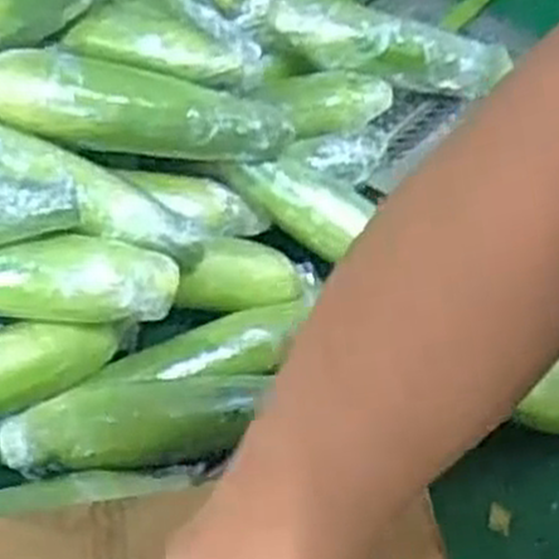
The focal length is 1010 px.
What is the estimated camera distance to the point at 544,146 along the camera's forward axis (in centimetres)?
34.5

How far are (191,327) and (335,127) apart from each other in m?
0.250

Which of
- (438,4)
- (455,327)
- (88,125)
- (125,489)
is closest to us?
(455,327)

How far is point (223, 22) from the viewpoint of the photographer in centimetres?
86.2

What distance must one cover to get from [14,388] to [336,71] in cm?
40.9

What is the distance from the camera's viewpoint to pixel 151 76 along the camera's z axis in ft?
2.431

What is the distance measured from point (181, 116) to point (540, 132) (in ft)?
1.366

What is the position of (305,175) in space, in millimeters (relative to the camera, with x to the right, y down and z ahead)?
(19, -78, 787)

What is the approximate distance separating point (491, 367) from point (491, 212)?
0.185 ft

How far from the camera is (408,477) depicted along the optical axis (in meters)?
0.367

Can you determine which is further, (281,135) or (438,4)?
(438,4)

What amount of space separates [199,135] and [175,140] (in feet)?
0.057

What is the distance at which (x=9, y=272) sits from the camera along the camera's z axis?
25.90 inches

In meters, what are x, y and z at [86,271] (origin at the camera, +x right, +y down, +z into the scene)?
(-0.128, -0.005, 0.664)

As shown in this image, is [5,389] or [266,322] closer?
[5,389]

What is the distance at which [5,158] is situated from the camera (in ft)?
2.201

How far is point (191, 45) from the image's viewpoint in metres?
0.783

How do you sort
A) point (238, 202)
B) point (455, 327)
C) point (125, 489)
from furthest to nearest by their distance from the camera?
point (238, 202), point (125, 489), point (455, 327)

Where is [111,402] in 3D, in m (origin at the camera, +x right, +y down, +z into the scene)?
(-0.109, 0.079, 0.643)

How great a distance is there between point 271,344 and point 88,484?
0.557 ft

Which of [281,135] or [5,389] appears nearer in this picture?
[5,389]

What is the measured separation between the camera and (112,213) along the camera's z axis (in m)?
0.676

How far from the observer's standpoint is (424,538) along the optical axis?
42.6cm
